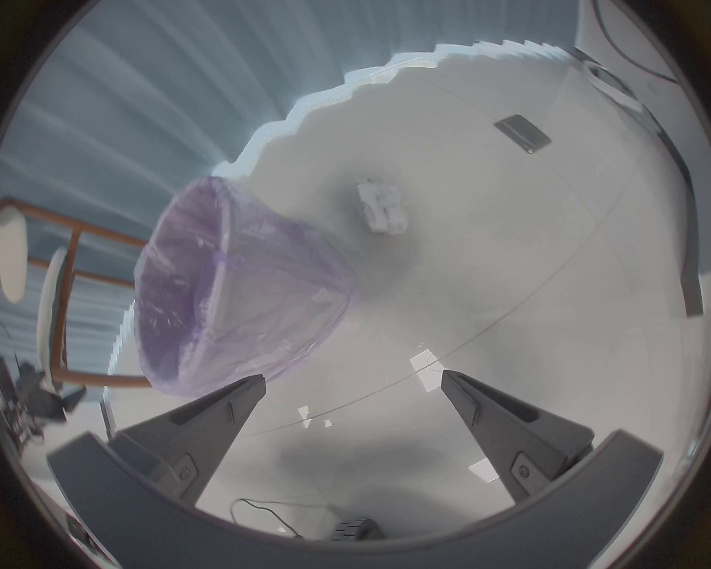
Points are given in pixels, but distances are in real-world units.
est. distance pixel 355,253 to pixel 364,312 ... 111 millimeters
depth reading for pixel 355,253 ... 353 millimeters
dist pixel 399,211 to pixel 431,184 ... 104 millimeters
